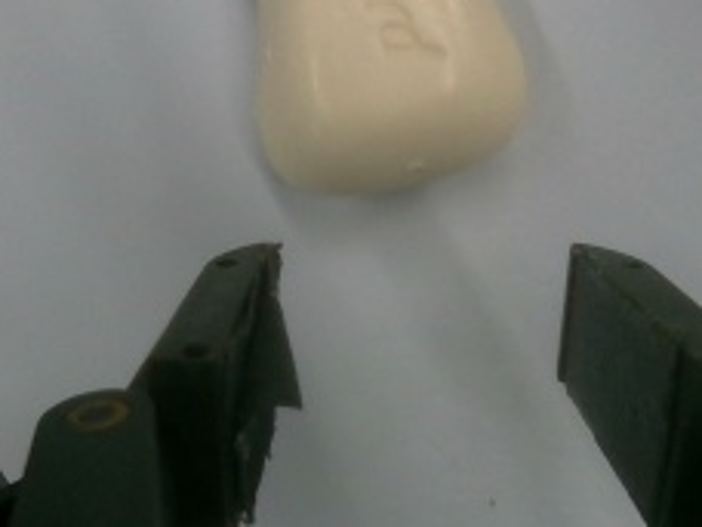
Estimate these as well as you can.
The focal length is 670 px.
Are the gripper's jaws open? Yes, they are open.
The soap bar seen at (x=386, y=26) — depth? 0.117 metres
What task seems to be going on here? The gripper seems to be reaching to pick up a bar of soap.
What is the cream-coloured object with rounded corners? A bar of soap
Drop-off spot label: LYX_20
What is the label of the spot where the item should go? LYX_20
